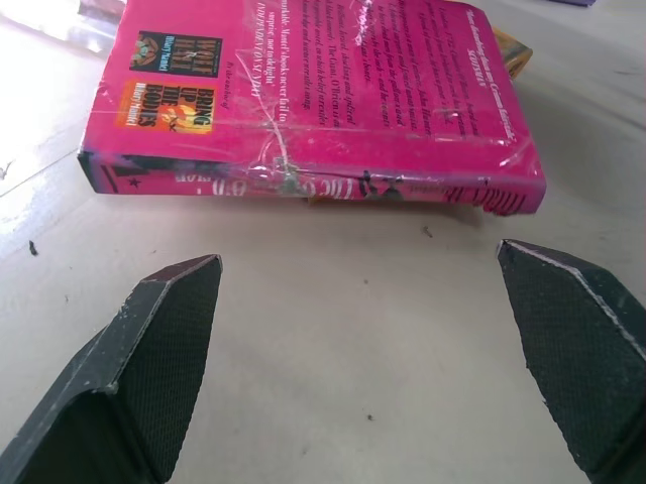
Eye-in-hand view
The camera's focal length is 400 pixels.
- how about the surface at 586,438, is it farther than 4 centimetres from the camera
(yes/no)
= yes
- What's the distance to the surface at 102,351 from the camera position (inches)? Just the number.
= 2.4
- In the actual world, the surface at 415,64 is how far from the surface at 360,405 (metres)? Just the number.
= 0.159
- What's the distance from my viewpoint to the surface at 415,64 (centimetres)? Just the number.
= 19.3
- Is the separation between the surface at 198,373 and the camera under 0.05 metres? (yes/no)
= no
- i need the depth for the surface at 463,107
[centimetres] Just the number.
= 18.7
